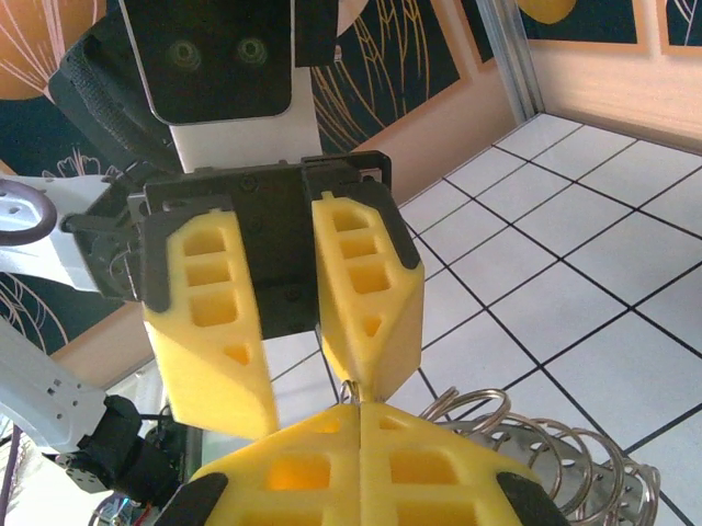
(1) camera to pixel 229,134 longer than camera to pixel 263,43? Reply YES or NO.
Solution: YES.
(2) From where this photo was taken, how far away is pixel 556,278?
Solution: Approximately 47.1cm.
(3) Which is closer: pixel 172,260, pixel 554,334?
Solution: Pixel 172,260.
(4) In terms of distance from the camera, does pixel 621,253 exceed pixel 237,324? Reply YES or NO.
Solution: YES.
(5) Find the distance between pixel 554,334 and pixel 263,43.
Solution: Approximately 39.7cm.
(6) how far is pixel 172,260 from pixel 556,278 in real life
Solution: Approximately 45.0cm.
